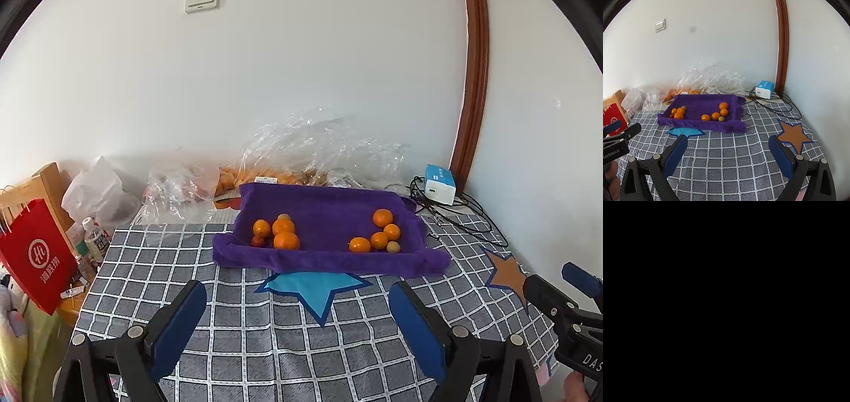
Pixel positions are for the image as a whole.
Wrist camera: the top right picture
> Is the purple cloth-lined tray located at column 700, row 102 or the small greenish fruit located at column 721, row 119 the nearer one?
The small greenish fruit is nearer.
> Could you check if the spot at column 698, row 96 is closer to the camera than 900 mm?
yes
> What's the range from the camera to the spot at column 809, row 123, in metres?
I'd say 0.376 m.
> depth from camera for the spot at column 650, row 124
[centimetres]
Approximately 38.9 cm.
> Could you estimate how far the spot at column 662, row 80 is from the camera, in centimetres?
63.0 cm, roughly.
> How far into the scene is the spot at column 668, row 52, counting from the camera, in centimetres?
About 53.7 cm.
